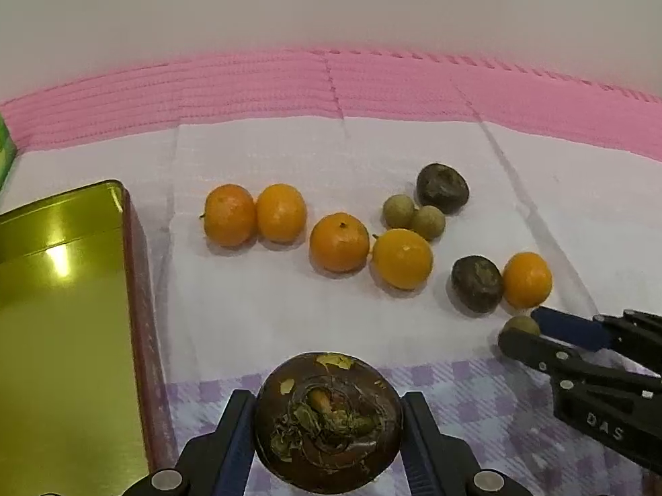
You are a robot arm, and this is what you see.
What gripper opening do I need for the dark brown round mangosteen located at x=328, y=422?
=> 3.9 centimeters.
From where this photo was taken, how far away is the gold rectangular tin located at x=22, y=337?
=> 23.3 centimeters.
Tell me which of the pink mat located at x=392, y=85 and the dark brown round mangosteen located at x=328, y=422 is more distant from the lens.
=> The pink mat.
